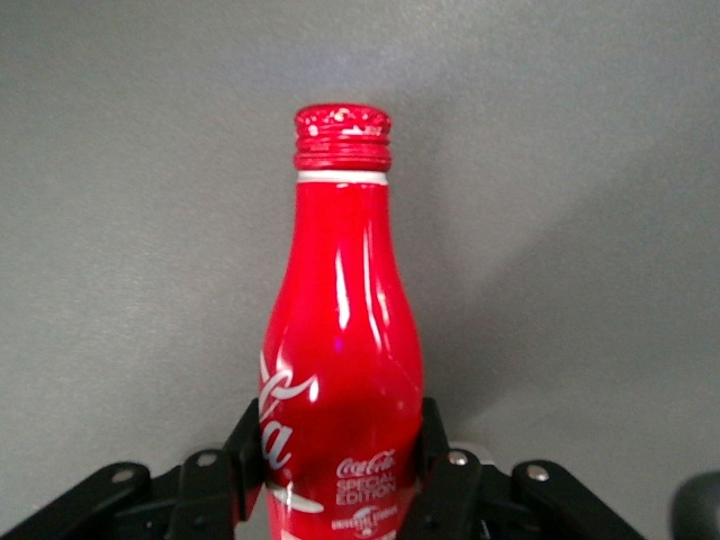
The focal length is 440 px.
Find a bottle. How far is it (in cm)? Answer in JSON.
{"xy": [341, 362], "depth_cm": 10.7}
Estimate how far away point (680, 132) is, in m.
0.145
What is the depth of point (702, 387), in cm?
15.8
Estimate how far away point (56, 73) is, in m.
0.150
